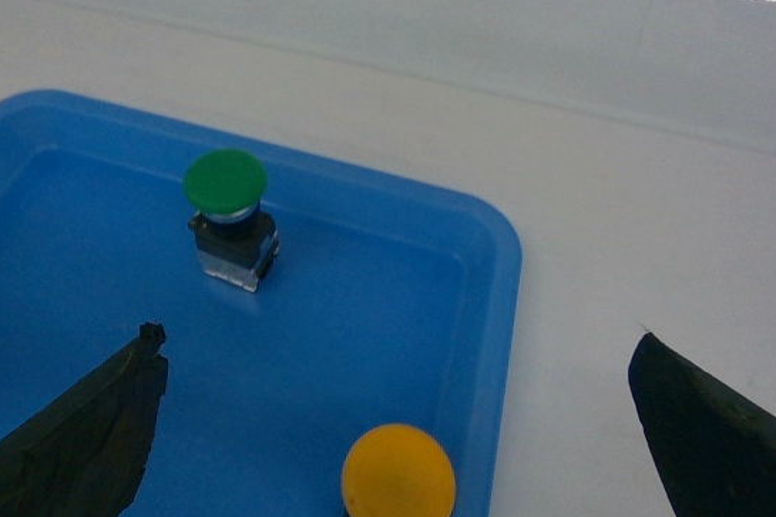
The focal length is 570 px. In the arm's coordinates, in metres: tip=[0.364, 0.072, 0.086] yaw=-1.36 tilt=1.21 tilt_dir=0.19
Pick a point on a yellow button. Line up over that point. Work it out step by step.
Yellow button: at (396, 487)
Spot straight below the gripper: (358, 508)
Gap right in the image ≈ 0.014 m
Gap up in the image ≈ 0.007 m
Image right, in the arm's axes = (cos(yaw), sin(yaw)) = (cos(-1.36), sin(-1.36)) = (0.209, -0.978)
Image up, in the arm's axes = (-sin(yaw), cos(yaw)) = (0.978, 0.209)
Move = gap right * image right + gap up * image up = 0.014 * (0.209, -0.978) + 0.007 * (0.978, 0.209) = (0.010, -0.012) m
New position = tip + move = (0.364, 0.072) + (0.010, -0.012) = (0.374, 0.060) m
Length of the move = sqrt(0.010^2 + (-0.012)^2) = 0.016 m
Lined up to begin with (within 0.02 m)? 0.016 < 0.02, so yes
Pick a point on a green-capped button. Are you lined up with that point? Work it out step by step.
Green-capped button: at (225, 185)
Spot straight below the gripper: (358, 508)
Gap right in the image ≈ -0.063 m
Gap up in the image ≈ 0.138 m
Image right, in the arm's axes = (cos(yaw), sin(yaw)) = (cos(-1.36), sin(-1.36)) = (0.209, -0.978)
Image up, in the arm's axes = (-sin(yaw), cos(yaw)) = (0.978, 0.209)
Move = gap right * image right + gap up * image up = -0.063 * (0.209, -0.978) + 0.138 * (0.978, 0.209) = (0.122, 0.090) m
New position = tip + move = (0.364, 0.072) + (0.122, 0.090) = (0.486, 0.162) m
Length of the move = sqrt(0.122^2 + 0.090^2) = 0.152 m
Lined up (within 0.02 m)? 0.152 >= 0.02, so no
